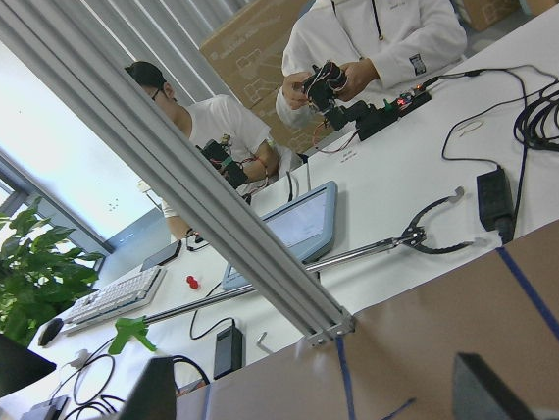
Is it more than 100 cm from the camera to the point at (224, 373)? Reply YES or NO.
NO
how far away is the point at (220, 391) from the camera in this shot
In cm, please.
approx. 70.4 cm
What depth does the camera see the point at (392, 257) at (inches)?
approx. 30.9 in
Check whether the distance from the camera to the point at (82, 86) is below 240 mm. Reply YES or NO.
NO
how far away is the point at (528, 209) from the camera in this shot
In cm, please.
approx. 68.2 cm
